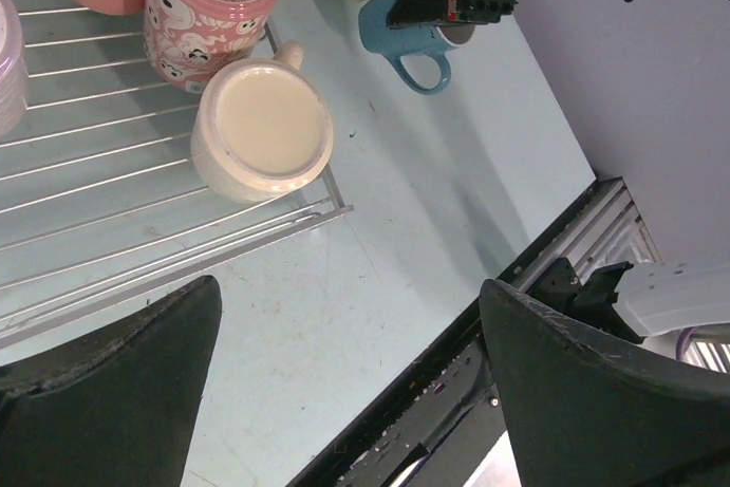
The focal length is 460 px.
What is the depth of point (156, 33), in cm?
33.3
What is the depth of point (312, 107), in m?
0.349
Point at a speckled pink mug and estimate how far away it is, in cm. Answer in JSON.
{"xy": [205, 14], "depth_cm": 29.4}
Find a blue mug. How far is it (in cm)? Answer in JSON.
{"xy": [423, 40], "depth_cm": 42.7}
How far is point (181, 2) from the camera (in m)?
0.291
